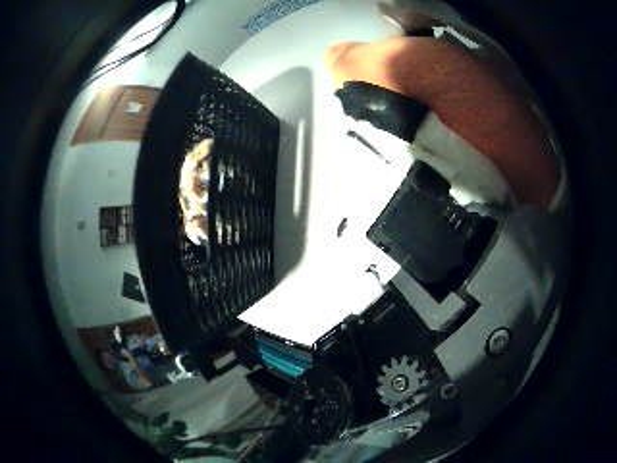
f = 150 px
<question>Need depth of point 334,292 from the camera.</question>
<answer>14.3 cm</answer>
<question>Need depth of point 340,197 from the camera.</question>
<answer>13.3 cm</answer>
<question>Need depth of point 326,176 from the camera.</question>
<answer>13.9 cm</answer>
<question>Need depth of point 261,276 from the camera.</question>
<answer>15.6 cm</answer>
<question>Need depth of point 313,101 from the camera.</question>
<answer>13.8 cm</answer>
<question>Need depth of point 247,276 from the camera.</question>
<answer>13.7 cm</answer>
